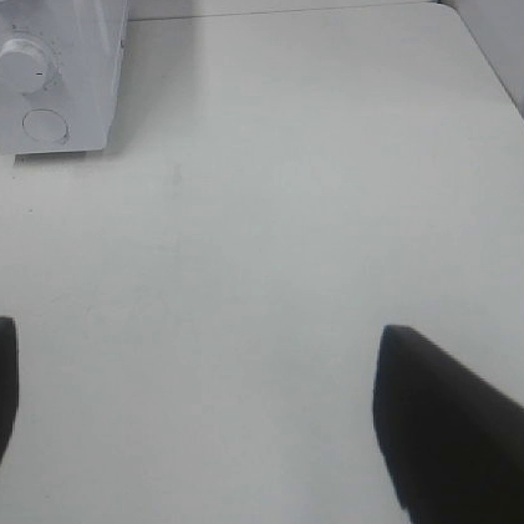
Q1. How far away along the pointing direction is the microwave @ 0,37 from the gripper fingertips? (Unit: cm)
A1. 35.5 cm.

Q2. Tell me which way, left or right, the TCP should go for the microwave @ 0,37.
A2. Left.

